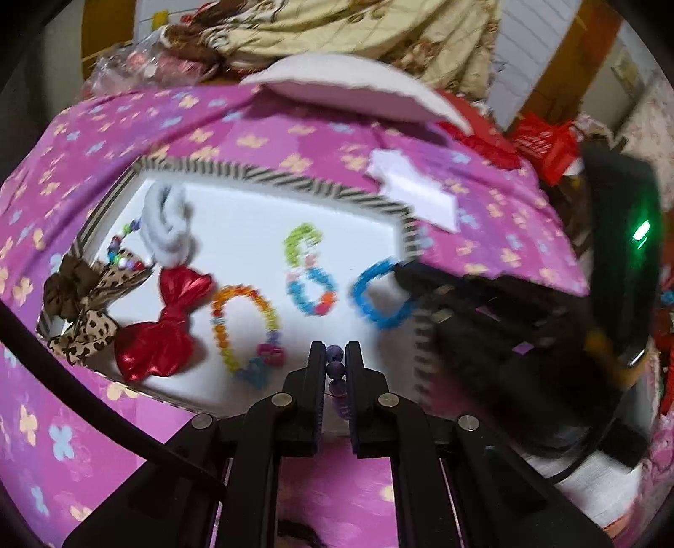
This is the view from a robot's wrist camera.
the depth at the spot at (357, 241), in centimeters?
Around 26.8 cm.
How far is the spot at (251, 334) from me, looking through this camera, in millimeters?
Maybe 191 mm.
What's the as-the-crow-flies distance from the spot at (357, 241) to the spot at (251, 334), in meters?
That's roughly 0.143 m.
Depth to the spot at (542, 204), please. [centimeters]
Its depth is about 48.3 cm.
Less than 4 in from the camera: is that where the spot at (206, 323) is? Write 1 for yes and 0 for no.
0
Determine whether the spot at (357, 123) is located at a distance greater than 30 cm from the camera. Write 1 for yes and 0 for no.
1
